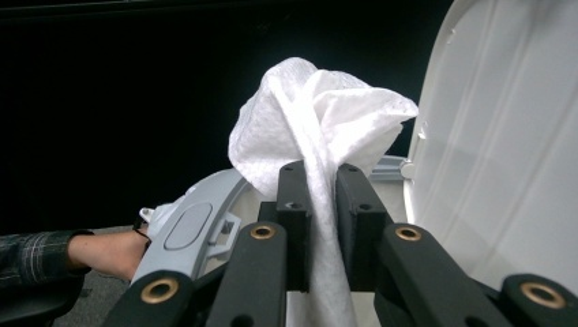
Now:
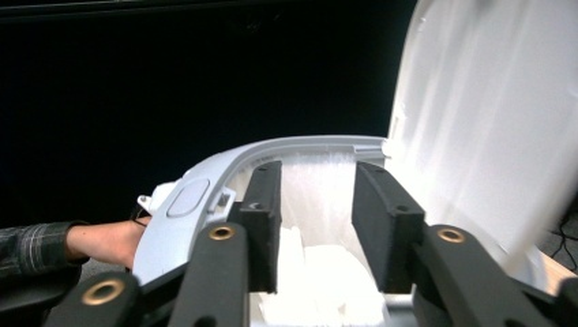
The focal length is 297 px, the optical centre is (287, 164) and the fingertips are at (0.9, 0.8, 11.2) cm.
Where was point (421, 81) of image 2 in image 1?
[449, 99]
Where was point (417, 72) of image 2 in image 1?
[443, 90]
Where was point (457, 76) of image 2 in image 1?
[497, 101]
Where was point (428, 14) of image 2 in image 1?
[459, 25]
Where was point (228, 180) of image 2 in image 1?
[231, 205]
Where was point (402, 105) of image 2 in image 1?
[425, 124]
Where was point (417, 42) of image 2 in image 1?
[445, 56]
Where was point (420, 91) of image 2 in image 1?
[447, 111]
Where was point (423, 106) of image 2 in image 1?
[452, 128]
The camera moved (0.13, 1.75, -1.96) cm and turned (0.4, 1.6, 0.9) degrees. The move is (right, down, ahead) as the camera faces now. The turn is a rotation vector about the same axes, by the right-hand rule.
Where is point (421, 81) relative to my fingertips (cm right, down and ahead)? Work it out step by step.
Match in image 1: (449, 99)
Lens distortion: small
Corrected for the turn = (449, 99) rotated by (-0.4, -1.6, -0.9) degrees = (437, 100)
Disparity in y = 100 - 81 = 19 px
Pixels from centre = 100 - 164 = -64 px
Depth = (focal length * move down - pixels from centre * move ahead) / disparity = (297 * 1.75 - (-64) * (-1.96)) / 19 = (519.75 - 125.44) / 19 = 394.31 / 19 = 20.8 cm
Right of the camera = (x - centre x) * depth / focal length = (421 - 287) * 20.8 / 297 = 9.4 cm
Down from the camera = (y - centre y) * depth / focal length = (81 - 164) * 20.8 / 297 = -5.8 cm
From the fingertips = (right, down, depth) - fingertips = (9.4, -5.8, 20.8) - (0.9, 0.8, 11.2) = (8.5, -6.6, 9.6) cm
Between the fingers? no
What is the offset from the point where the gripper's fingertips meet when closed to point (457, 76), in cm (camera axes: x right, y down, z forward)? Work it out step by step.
Match in image 1: (497, 101)
Lens distortion: small
Corrected for the turn = (497, 101) rotated by (-0.4, -1.6, -0.9) degrees = (484, 101)
Disparity in x = 484 - 457 = 27 px
Pixels from centre = 484 - 287 = 197 px
Depth = (focal length * move right - pixels from centre * move ahead) / disparity = (297 * 0.13 - 197 * (-1.96)) / 27 = (38.61 - (-386.12)) / 27 = 424.73 / 27 = 15.7 cm
Right of the camera = (x - centre x) * depth / focal length = (457 - 287) * 15.7 / 297 = 9.0 cm
Down from the camera = (y - centre y) * depth / focal length = (76 - 164) * 15.7 / 297 = -4.7 cm
From the fingertips = (right, down, depth) - fingertips = (9.0, -4.7, 15.7) - (0.9, 0.8, 11.2) = (8.1, -5.5, 4.5) cm
Between the fingers? no
